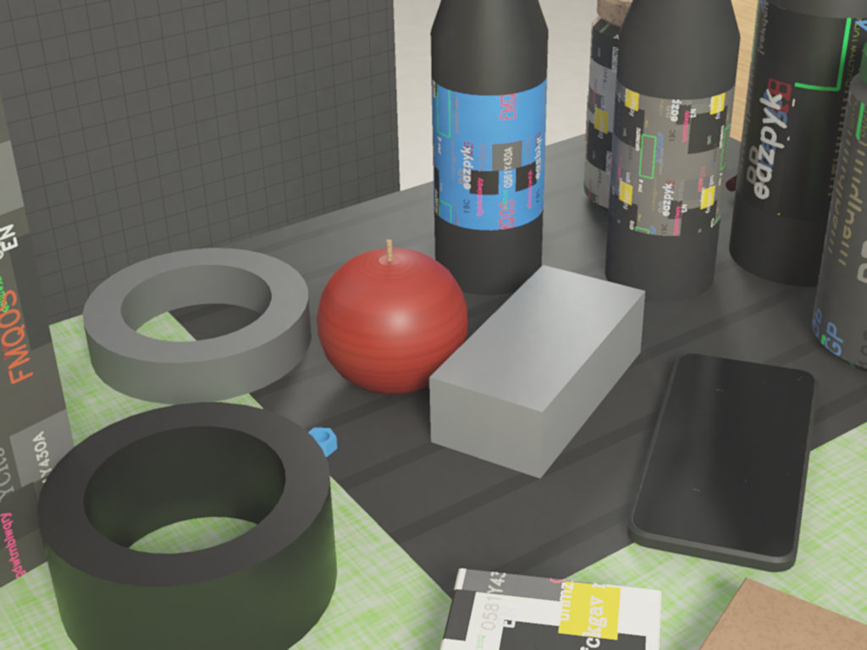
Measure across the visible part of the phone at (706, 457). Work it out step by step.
Real size ≈ 6.8 cm
Edges: (649, 448), (806, 474)
Size in pixels = √((806 − 649)² + (474 − 448)²) = 159 px
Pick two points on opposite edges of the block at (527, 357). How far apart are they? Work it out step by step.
Real size ≈ 6.5 cm
Edges: (483, 323), (593, 410)
Size in pixels = √((593 − 483)² + (410 − 323)²) = 140 px
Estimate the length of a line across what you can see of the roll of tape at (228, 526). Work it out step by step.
Real size ≈ 10.7 cm
Edges: (39, 526), (333, 526)
Size in pixels = 333 − 39 = 294 px
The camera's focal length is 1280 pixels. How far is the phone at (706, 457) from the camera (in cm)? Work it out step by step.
Depth = focal length × real size ÷ size in pixels = 1280 × 6.8 ÷ 159 = 54.7 cm
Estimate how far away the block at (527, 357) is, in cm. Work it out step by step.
Depth = focal length × real size ÷ size in pixels = 1280 × 6.5 ÷ 140 = 59.4 cm
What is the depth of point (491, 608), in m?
0.46
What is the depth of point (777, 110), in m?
0.66
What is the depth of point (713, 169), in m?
0.65
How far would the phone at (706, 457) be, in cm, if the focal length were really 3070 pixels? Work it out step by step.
Depth = focal length × real size ÷ size in pixels = 3070 × 6.8 ÷ 159 = 131.3 cm
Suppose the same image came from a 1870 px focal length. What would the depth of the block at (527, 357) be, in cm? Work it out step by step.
Depth = focal length × real size ÷ size in pixels = 1870 × 6.5 ÷ 140 = 86.8 cm
